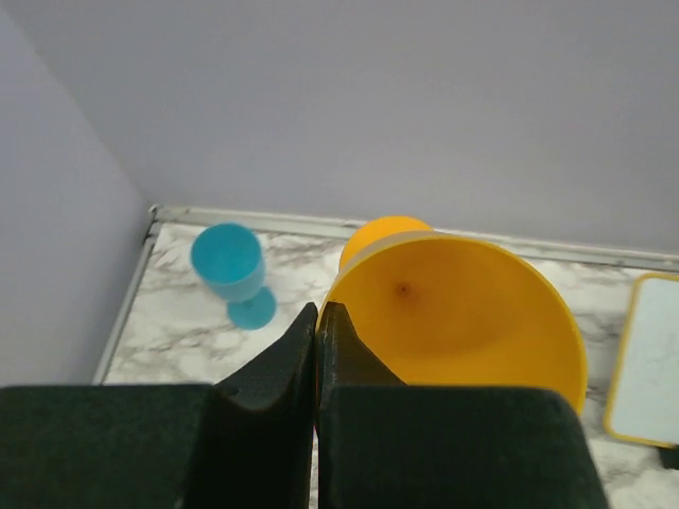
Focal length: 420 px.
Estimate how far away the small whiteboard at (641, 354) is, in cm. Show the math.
Actual size: about 20.6 cm
Opposite edges: (641, 278), (641, 442)
Size in the image = 442 - 278 = 164 px
Depth = focal length * actual size / size in the image = 420 * 20.6 / 164 = 52.8 cm
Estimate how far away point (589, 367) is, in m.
0.587
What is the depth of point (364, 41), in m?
0.419
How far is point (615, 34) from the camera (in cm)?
38.5
